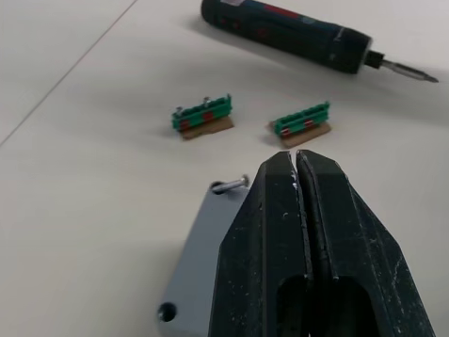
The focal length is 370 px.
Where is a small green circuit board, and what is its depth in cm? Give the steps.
Pixel: (296, 122)
Opposite edges: (273, 130), (328, 111)
Span in pixels = sqrt((328 - 273)^2 + (130 - 111)^2) = 58 px
Real span: about 4.8 cm
Depth = focal length * real span / span in pixels = 370 * 4.8 / 58 = 30.6 cm
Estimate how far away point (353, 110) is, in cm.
32.2
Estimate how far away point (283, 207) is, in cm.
6.9
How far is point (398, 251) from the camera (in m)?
0.064
